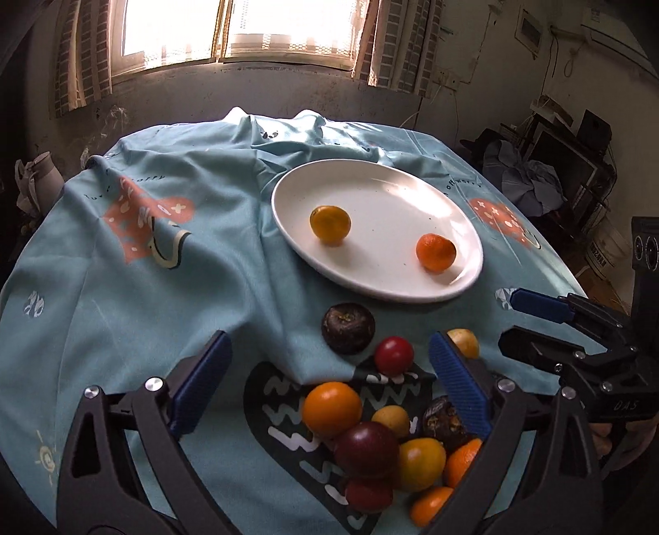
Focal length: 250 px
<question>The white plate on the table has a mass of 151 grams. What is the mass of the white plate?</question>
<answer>The mass of the white plate is 151 grams.</answer>
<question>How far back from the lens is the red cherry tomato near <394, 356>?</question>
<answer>171 mm</answer>
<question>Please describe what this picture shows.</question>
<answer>The picture shows a gripper over a table covered with a blue patterned cloth, where a white plate holds two small round fruits and a pile of assorted small round produce lies in front of it.</answer>
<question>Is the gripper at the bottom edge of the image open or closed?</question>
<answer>The gripper is open.</answer>
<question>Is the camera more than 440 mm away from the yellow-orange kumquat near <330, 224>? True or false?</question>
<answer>false</answer>
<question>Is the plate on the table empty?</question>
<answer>No, the plate is not empty.</answer>
